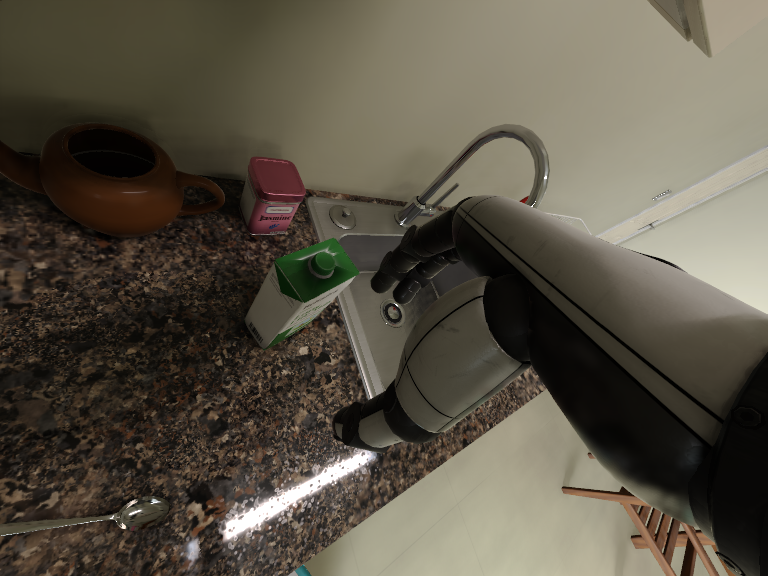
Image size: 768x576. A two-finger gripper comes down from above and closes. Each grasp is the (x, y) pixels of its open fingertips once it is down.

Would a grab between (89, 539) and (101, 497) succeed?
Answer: Yes

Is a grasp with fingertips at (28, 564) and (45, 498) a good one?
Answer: No

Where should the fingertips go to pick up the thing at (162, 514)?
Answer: [[94, 534], [105, 501]]

